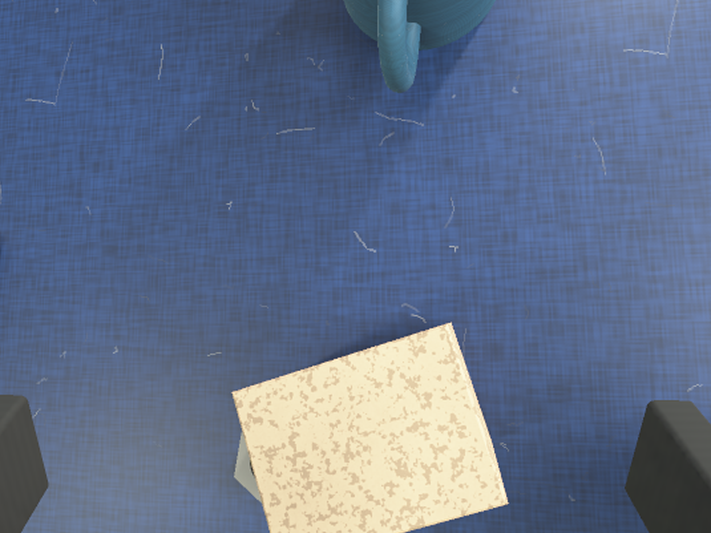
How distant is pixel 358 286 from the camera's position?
268 millimetres

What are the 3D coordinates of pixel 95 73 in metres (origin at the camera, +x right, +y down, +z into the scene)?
(-0.134, -0.099, 0.302)

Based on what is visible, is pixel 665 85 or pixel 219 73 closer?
pixel 665 85

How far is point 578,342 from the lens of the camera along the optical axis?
250 millimetres

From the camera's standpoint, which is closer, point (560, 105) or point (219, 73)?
point (560, 105)

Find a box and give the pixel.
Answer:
(370, 445)

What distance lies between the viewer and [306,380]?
179 millimetres

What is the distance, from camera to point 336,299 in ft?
0.88

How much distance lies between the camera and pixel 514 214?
0.26 metres

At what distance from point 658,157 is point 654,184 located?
12 mm

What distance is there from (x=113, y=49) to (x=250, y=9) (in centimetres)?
7.5

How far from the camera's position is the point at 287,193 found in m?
0.28

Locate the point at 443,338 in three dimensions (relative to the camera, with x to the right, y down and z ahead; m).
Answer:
(0.026, 0.021, 0.173)

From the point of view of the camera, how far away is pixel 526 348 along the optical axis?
0.25m

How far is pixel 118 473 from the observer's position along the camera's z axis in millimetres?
280

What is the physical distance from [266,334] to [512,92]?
15.6 centimetres

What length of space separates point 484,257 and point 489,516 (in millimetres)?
108
